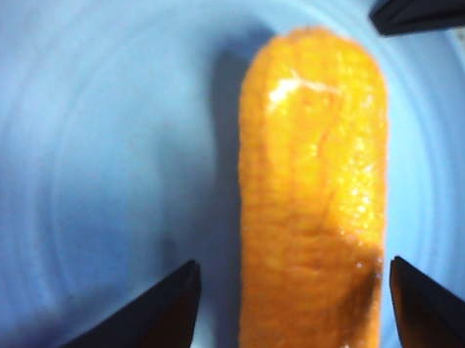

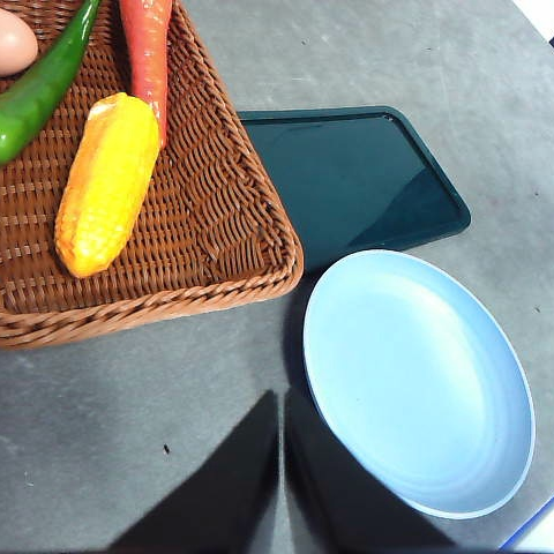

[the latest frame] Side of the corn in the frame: left.
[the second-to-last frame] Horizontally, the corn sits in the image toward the right.
